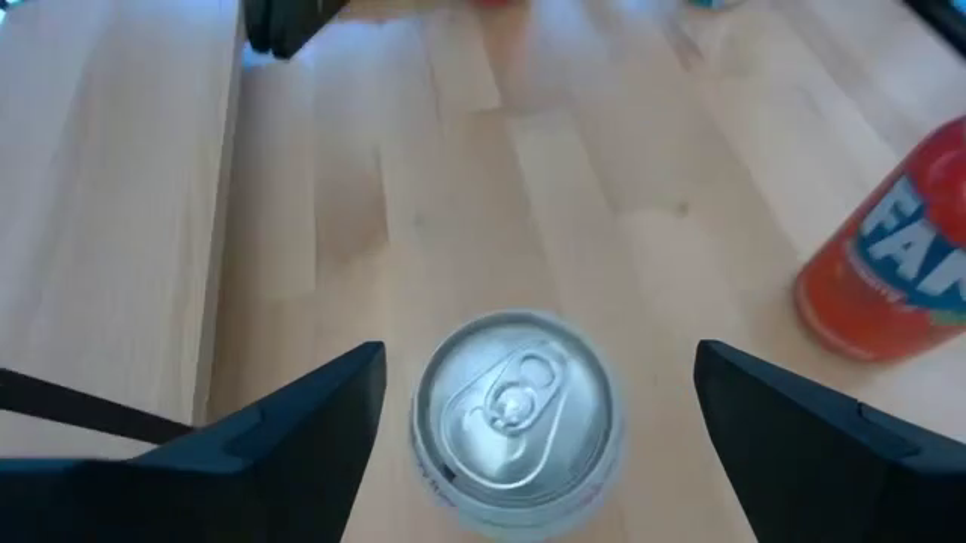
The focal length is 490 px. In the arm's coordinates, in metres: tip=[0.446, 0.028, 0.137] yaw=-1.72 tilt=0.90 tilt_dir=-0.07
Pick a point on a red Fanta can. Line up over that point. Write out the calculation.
Red Fanta can: at (880, 285)
Where the gripper would land: (539, 475)
Offset right in the image ≈ 0.145 m
Offset up in the image ≈ 0.061 m
Image right, in the arm's axes = (cos(yaw), sin(yaw)) = (cos(-1.72), sin(-1.72)) = (-0.149, -0.989)
Image up, in the arm's axes = (-sin(yaw), cos(yaw)) = (0.989, -0.149)
Move = offset right × image right + offset up × image up = 0.145 × (-0.149, -0.989) + 0.061 × (0.989, -0.149) = (0.039, -0.152) m
Target = tip + move = (0.446, 0.028) + (0.039, -0.152) = (0.485, -0.124) m
Length of the move = √(0.039² + (-0.152)²) = 0.157 m
Lined up before moving (within 0.02 m)? 0.157 ≥ 0.02, so no
